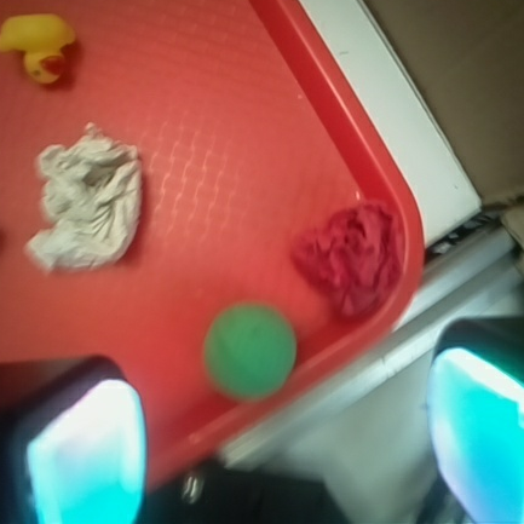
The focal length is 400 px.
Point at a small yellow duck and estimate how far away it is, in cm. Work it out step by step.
Pixel: (38, 34)
Edge pixels: (9, 18), (64, 62)
Span in pixels = √((64 - 9)² + (62 - 18)²) = 70 px
True span ≈ 3.3 cm
Distance = focal length · true span / span in pixels = 400 · 3.3 / 70 = 18.9 cm
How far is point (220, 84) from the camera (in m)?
0.22
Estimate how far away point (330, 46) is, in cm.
22.9
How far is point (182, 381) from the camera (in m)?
0.20
